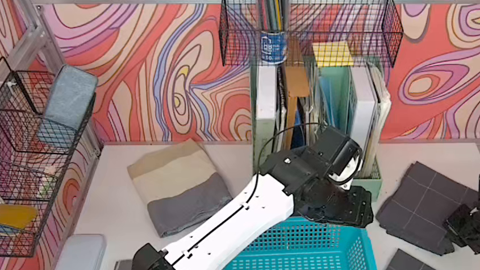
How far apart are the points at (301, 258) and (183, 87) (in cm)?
55.2
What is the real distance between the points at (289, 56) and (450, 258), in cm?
59.8
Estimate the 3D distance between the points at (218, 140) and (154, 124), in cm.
19.1
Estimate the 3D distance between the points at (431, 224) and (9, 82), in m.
0.982
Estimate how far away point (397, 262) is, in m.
0.967
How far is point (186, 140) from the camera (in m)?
1.208
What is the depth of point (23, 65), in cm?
87.9
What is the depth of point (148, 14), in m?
0.971
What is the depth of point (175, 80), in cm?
110.6
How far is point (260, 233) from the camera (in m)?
0.567
